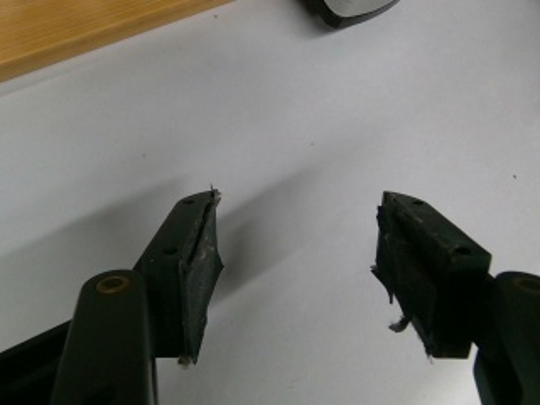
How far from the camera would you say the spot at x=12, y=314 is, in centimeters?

11.1 centimeters

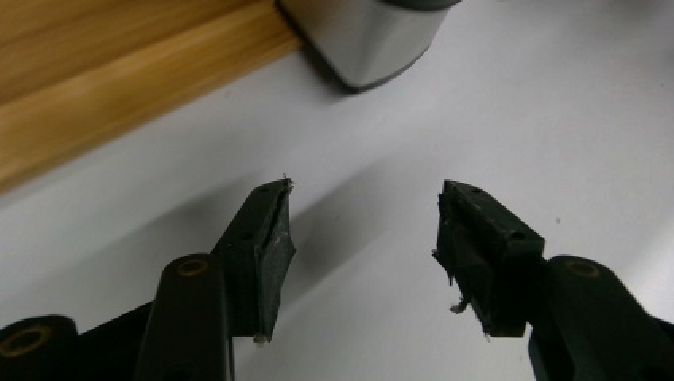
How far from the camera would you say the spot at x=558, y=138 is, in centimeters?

17.9 centimeters

